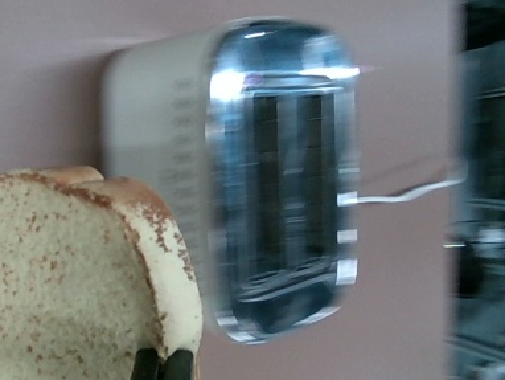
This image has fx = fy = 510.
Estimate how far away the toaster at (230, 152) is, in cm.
36.9
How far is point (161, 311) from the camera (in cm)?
15.0
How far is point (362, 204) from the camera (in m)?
0.753
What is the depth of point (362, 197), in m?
0.752
